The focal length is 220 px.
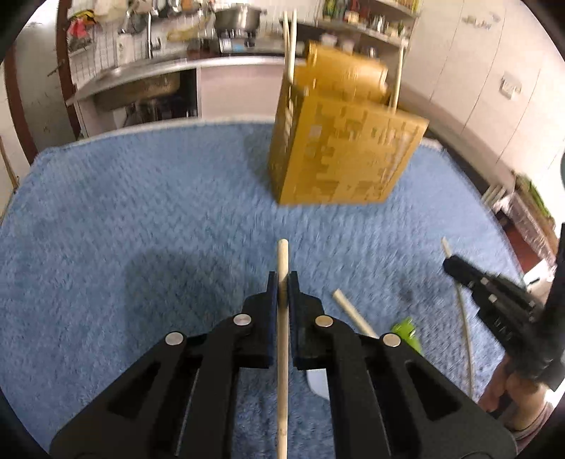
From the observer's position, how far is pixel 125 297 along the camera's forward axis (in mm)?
150

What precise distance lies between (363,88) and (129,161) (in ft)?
1.091

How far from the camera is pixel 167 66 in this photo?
0.633m

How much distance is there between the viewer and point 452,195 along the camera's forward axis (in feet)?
1.144

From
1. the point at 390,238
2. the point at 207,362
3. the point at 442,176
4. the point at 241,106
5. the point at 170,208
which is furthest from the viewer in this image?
the point at 241,106

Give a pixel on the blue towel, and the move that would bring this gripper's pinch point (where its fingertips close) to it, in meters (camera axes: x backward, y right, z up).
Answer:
[141,211], offset (-0.075, -0.157, 0.050)

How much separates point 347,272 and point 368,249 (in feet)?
0.143

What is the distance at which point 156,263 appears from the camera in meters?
0.176

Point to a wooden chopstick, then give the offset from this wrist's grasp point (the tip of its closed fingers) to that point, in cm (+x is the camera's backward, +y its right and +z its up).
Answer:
(282,353), offset (2.1, 0.1, -3.8)

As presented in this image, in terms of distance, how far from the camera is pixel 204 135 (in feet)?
1.012

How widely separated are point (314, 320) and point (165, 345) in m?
0.056

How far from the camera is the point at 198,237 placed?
20.1cm

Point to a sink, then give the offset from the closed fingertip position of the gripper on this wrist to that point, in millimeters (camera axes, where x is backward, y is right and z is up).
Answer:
(141, 81), offset (-523, -623, 669)

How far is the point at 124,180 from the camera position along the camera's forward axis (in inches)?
8.97

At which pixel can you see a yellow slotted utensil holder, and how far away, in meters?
(342, 148), 0.195 meters

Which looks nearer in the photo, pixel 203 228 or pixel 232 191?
pixel 203 228

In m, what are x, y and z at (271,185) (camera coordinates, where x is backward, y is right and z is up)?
(-0.261, -0.013, 0.048)

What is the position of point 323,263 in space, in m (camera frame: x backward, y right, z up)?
(-0.208, 0.041, -0.037)

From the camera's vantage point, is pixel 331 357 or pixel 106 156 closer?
pixel 331 357

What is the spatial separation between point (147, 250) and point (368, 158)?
0.800 feet

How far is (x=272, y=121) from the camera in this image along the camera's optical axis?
1.193 ft
